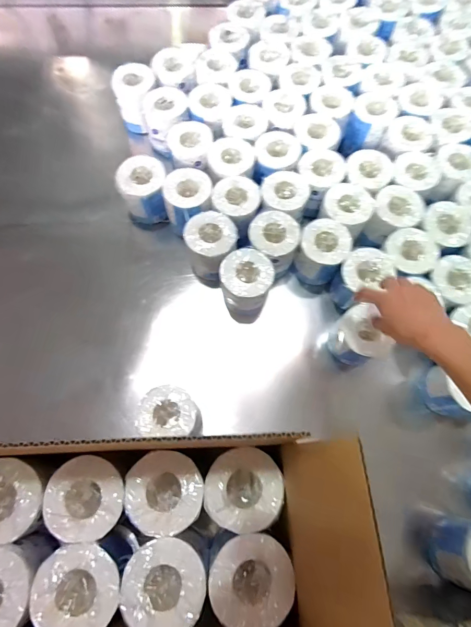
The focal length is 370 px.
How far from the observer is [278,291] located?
2.794ft

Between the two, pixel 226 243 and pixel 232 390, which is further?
pixel 232 390

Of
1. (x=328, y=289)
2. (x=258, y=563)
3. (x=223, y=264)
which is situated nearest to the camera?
(x=258, y=563)

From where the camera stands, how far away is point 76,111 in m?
0.92

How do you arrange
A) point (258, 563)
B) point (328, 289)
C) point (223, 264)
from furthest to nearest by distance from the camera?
point (328, 289) → point (223, 264) → point (258, 563)

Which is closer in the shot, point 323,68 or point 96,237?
point 323,68

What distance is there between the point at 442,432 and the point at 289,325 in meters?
0.37

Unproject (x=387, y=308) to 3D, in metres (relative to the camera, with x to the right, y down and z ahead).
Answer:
(0.207, -0.007, 0.498)

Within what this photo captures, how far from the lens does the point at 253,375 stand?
864mm

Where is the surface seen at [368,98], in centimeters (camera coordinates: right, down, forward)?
(29.7, -47.9, 81.3)

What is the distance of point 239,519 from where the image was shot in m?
0.43

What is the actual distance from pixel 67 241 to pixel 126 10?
71.9 centimetres

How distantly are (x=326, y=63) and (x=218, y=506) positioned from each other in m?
0.94

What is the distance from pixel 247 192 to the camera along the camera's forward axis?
72.1cm

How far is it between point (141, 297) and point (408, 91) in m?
0.76

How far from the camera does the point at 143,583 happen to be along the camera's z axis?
409 mm

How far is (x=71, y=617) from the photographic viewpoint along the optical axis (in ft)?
1.31

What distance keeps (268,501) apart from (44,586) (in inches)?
10.39

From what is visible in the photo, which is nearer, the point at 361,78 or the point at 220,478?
the point at 220,478

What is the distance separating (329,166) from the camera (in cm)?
74.5

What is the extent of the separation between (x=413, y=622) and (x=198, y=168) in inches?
32.63

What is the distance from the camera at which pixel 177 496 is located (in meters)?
0.45

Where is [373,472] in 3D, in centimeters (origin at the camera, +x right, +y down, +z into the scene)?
(27.3, 31.5, 72.2)
